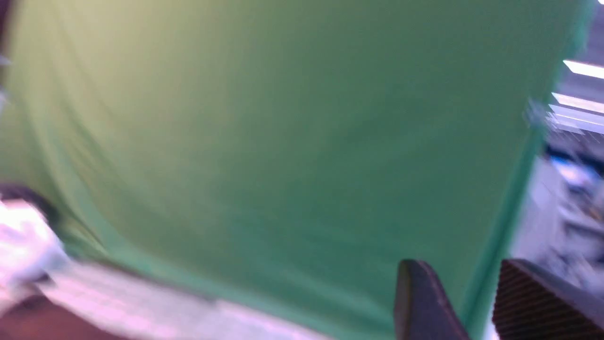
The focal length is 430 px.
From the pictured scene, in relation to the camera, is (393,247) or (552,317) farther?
(393,247)

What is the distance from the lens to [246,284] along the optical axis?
0.801 m

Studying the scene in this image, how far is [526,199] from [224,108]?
1.737 ft

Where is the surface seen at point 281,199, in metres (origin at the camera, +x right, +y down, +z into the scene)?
(-0.052, 0.039, 0.765)

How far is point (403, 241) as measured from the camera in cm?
72.5

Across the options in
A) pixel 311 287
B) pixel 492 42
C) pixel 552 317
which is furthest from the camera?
pixel 311 287

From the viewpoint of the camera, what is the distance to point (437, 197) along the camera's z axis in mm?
697

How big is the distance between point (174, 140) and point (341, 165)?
32.4cm

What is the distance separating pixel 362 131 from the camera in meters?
0.713

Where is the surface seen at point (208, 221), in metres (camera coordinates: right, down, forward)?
(-0.192, 0.083, 0.806)

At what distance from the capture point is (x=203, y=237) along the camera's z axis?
81.4 cm

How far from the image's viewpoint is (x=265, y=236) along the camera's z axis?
2.558 ft

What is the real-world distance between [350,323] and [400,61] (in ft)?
1.505

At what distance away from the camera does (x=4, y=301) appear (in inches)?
25.29

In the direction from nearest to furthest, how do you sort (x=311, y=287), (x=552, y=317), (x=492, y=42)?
(x=552, y=317) → (x=492, y=42) → (x=311, y=287)

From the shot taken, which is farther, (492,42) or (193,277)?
(193,277)

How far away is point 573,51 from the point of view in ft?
2.021

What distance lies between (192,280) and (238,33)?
0.470 metres

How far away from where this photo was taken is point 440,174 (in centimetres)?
68.9

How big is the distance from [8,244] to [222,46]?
19.17 inches

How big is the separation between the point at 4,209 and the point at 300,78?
572 millimetres

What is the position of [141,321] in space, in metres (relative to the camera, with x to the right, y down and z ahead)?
(-0.270, 0.229, 0.688)

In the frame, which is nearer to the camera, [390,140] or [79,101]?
[390,140]
